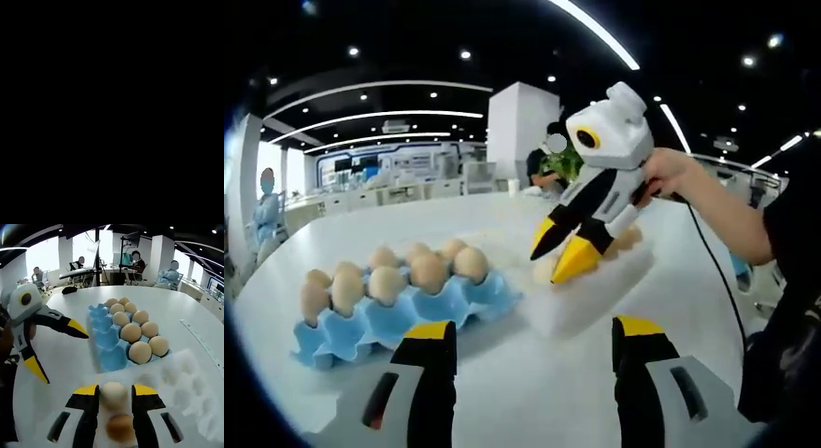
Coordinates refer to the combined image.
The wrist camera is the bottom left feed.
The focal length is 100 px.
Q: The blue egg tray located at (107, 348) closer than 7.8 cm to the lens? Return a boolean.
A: False
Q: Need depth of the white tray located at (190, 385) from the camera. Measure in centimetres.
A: I'd say 12 cm.
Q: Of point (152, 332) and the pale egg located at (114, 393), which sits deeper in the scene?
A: Farther: point (152, 332)
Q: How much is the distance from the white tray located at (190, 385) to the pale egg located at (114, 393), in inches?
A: roughly 6 in
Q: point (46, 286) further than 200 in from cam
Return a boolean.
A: False
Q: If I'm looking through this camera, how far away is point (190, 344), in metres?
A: It's 0.24 m away.
